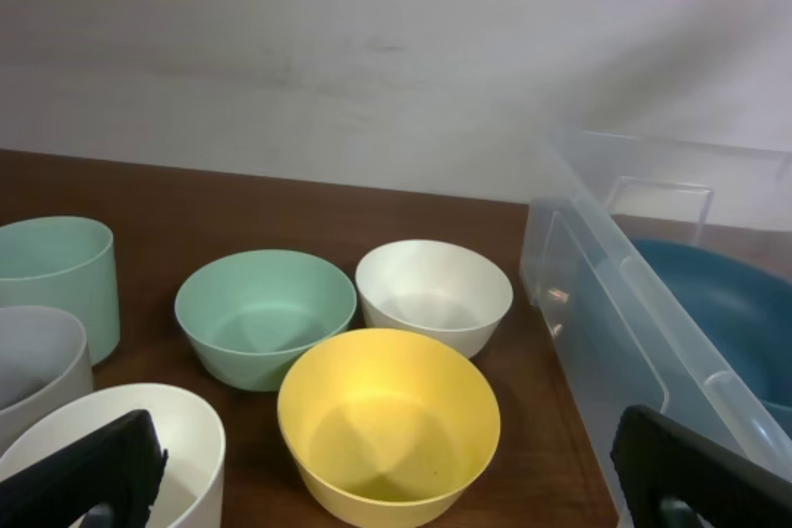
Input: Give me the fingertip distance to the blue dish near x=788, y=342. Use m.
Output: The gap is 0.403 m.
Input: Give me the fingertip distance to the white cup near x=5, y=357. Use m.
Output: The gap is 0.243 m.
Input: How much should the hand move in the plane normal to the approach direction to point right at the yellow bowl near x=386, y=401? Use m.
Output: Shift 0.004 m left and 0.142 m down.
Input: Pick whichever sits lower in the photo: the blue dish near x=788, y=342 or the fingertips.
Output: The fingertips are lower in the photo.
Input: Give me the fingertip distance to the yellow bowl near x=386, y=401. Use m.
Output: The gap is 0.219 m.
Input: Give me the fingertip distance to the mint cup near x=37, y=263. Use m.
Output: The gap is 0.322 m.
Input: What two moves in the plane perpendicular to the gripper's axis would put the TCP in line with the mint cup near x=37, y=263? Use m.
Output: The in-plane displacement from the gripper axis to the mint cup near x=37, y=263 amounts to 0.236 m left and 0.064 m down.
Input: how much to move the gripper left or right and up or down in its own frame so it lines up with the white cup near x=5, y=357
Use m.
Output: It's 0.196 m left and 0.075 m down.
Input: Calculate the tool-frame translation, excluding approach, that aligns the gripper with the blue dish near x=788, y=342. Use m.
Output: Move the gripper 0.302 m right and 0.139 m down.
